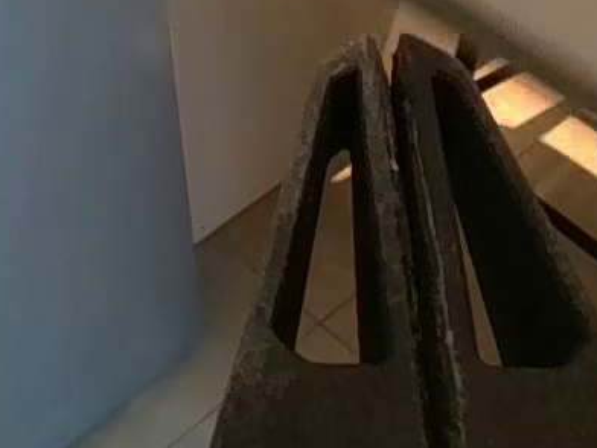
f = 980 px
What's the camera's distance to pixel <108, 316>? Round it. about 109 cm
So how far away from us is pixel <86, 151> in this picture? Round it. about 91 cm
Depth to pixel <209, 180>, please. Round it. about 122 cm
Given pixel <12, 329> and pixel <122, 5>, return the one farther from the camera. pixel <12, 329>
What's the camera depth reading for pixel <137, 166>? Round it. about 98 cm
